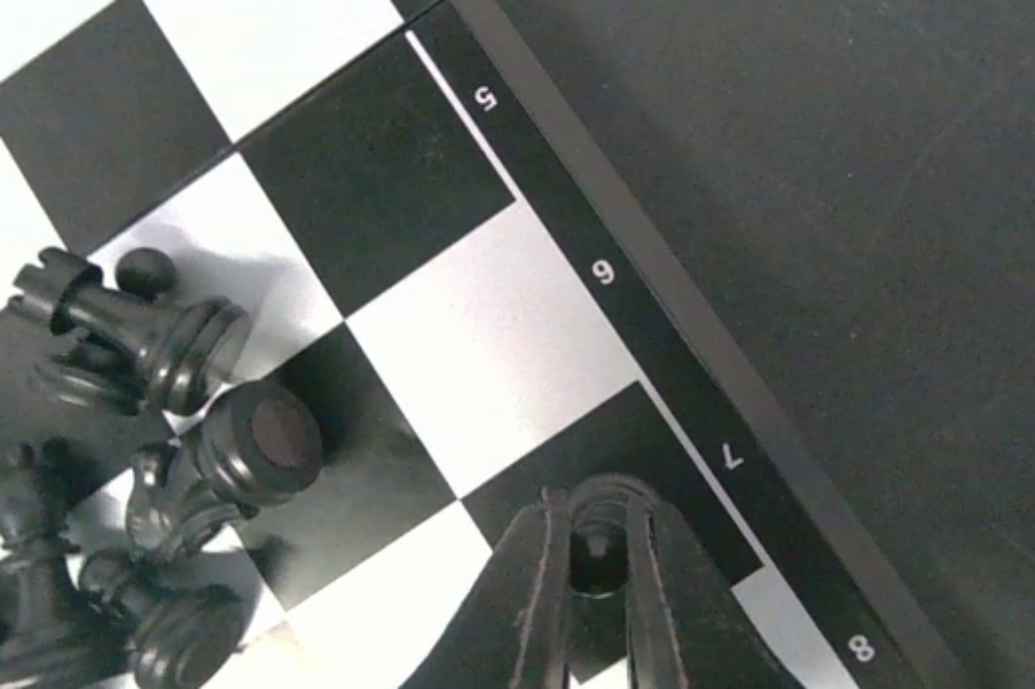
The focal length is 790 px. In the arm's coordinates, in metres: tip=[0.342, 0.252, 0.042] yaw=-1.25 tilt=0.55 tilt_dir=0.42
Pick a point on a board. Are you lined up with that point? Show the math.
Board: at (228, 55)
Where the gripper would land: (598, 541)
Offset right in the picture ≈ -0.059 m
Offset up in the picture ≈ 0.070 m
Picture right, in the arm's axes = (cos(yaw), sin(yaw)) = (cos(-1.25), sin(-1.25)) = (0.315, -0.949)
Picture up, in the arm's axes = (-sin(yaw), cos(yaw)) = (0.949, 0.315)
Move = offset right × picture right + offset up × picture up = -0.059 × (0.315, -0.949) + 0.070 × (0.949, 0.315) = (0.048, 0.078) m
Goal = tip + move = (0.342, 0.252) + (0.048, 0.078) = (0.390, 0.330) m
Length of the move = √(0.048² + 0.078²) = 0.092 m
Lined up (within 0.02 m)? 0.092 ≥ 0.02, so no
